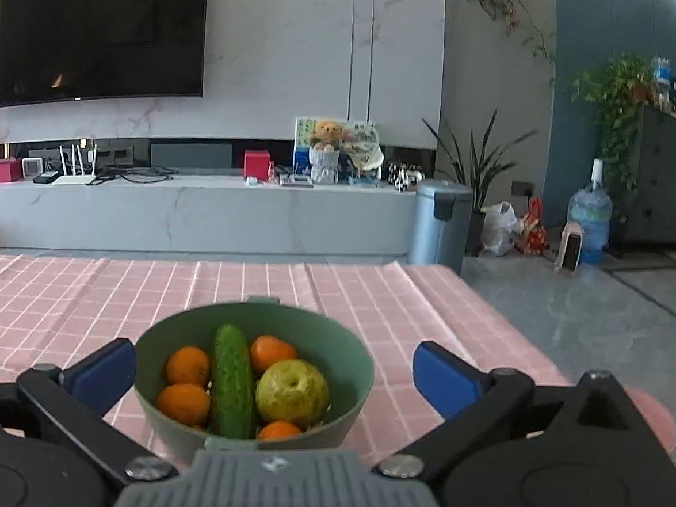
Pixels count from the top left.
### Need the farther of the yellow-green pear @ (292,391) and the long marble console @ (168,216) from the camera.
long marble console

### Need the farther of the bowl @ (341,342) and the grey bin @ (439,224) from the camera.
grey bin

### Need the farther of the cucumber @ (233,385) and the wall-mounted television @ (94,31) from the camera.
wall-mounted television

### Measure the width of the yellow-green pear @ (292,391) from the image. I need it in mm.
60

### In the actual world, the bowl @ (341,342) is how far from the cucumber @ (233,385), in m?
0.104

